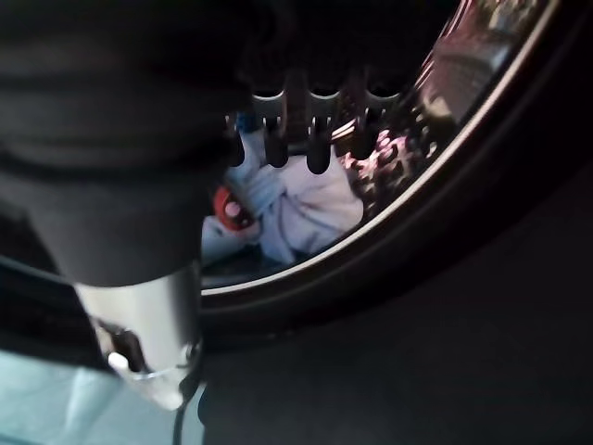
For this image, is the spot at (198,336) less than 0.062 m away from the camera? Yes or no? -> No
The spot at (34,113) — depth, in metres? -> About 0.043 m.
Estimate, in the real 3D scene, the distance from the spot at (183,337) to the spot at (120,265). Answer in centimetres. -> Straight line: 3.0 cm.
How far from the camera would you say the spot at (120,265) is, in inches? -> 2.5 in or so.
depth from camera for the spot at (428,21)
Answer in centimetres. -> That's 6.4 cm.
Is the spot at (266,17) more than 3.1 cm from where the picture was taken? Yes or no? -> Yes
